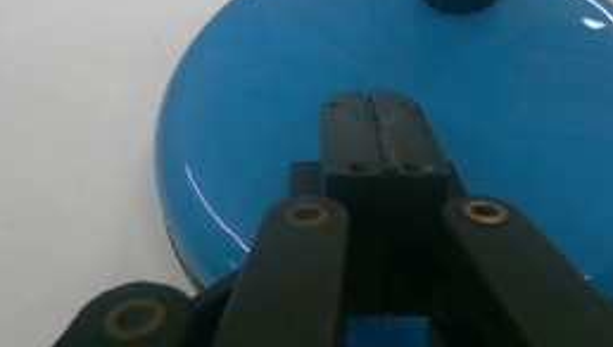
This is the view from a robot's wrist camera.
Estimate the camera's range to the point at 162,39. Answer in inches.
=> 7.5 in
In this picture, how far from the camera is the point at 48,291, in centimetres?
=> 14.3 cm
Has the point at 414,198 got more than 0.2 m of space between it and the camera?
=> nope
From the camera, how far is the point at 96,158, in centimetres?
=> 16.4 cm
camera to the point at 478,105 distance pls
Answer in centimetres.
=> 12.8 cm
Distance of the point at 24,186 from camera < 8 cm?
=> nope
